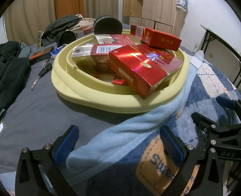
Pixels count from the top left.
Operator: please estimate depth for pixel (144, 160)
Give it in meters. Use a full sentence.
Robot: The estimated depth of pixel (144, 160) from the camera is 0.083 meters.
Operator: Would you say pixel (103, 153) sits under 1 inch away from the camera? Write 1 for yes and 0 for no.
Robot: 0
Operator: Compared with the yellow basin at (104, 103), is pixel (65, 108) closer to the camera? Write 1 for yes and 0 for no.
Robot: 0
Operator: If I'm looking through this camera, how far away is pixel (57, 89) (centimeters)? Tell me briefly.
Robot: The camera is separated from pixel (57, 89) by 10.2 centimeters.
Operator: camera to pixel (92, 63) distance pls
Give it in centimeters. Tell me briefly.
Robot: From the lens, pixel (92, 63) is about 12.0 centimeters away.
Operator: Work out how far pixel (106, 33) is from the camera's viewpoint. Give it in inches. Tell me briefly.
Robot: Pixel (106, 33) has a depth from the camera of 6.3 inches.
